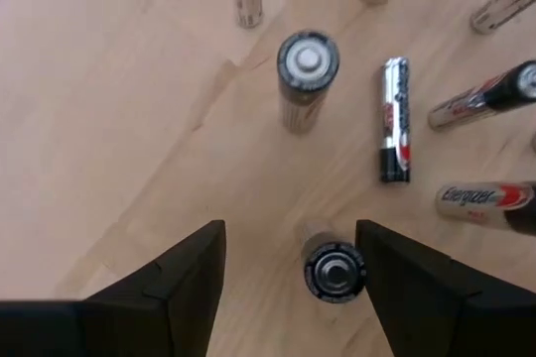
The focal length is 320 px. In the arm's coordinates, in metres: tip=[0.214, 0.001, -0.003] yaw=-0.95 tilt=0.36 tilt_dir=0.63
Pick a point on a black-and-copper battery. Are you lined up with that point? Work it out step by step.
Black-and-copper battery: at (524, 85)
Going straight down, the gripper lands at: (293, 237)
Error right in the image ≈ 0.050 m
Error up in the image ≈ 0.041 m
Image right, in the arm's axes = (cos(yaw), sin(yaw)) = (cos(-0.95), sin(-0.95)) = (0.582, -0.813)
Image up, in the arm's axes = (-sin(yaw), cos(yaw)) = (0.813, 0.582)
Move = error right × image right + error up × image up = 0.050 × (0.582, -0.813) + 0.041 × (0.813, 0.582) = (0.062, -0.017) m
Goal = tip + move = (0.214, 0.001) + (0.062, -0.017) = (0.276, -0.016) m
Distance to move = √(0.062² + (-0.017)²) = 0.064 m
Lined up (within 0.02 m)? 0.064 ≥ 0.02, so no
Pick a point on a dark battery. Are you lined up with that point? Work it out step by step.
Dark battery: at (396, 140)
Going straight down, the gripper lands at: (293, 237)
Error right in the image ≈ 0.034 m
Error up in the image ≈ 0.034 m
Image right, in the arm's axes = (cos(yaw), sin(yaw)) = (cos(-0.95), sin(-0.95)) = (0.582, -0.813)
Image up, in the arm's axes = (-sin(yaw), cos(yaw)) = (0.813, 0.582)
Move = error right × image right + error up × image up = 0.034 × (0.582, -0.813) + 0.034 × (0.813, 0.582) = (0.047, -0.008) m
Goal = tip + move = (0.214, 0.001) + (0.047, -0.008) = (0.261, -0.007) m
Distance to move = √(0.047² + (-0.008)²) = 0.048 m
Lined up (within 0.02 m)? 0.048 ≥ 0.02, so no
